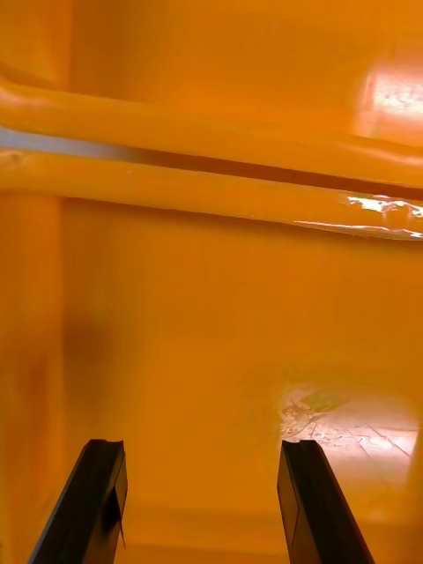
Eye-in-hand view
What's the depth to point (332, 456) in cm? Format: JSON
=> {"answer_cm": 24.8}
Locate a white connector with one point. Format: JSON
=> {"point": null}
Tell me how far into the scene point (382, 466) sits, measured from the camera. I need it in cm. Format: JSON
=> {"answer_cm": 25.2}
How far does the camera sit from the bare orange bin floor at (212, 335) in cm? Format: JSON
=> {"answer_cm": 21.8}
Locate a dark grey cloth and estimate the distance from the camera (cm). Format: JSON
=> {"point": null, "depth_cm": null}
